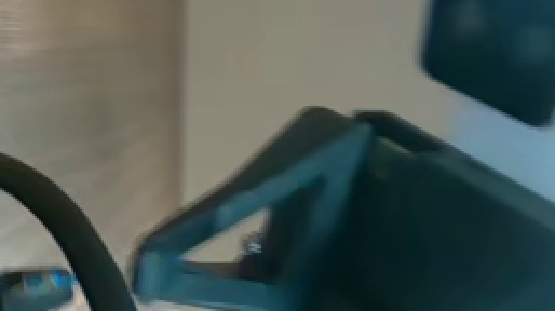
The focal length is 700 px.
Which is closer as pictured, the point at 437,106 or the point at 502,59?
the point at 502,59

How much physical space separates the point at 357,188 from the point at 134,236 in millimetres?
599

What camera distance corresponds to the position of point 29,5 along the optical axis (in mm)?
488

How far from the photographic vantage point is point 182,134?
3.096 ft

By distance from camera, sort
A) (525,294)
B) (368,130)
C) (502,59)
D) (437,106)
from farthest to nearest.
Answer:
1. (437,106)
2. (368,130)
3. (502,59)
4. (525,294)

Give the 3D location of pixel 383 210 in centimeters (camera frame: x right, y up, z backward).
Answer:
(2.9, -1.6, -20.5)

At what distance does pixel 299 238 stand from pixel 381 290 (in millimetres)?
28

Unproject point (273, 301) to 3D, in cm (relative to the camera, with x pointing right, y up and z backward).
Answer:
(-0.2, -4.3, -20.7)

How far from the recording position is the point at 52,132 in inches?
21.34

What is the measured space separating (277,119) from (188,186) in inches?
6.02

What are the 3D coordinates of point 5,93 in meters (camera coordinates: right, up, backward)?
(-0.186, 0.043, -0.463)

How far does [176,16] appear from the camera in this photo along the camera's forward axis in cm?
86.1

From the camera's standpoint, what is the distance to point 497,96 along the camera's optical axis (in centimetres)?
18.5

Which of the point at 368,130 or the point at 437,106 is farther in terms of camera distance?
the point at 437,106

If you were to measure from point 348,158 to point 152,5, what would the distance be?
610mm

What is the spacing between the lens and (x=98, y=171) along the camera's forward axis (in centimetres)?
64.6

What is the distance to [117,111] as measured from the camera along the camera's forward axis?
68.7 centimetres

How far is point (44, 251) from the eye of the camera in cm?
54.2

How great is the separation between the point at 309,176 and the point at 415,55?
72.2cm

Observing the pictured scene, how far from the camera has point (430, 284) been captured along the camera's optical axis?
0.194 m

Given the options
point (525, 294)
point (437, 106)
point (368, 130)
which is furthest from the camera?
point (437, 106)

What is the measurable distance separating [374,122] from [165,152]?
26.33 inches
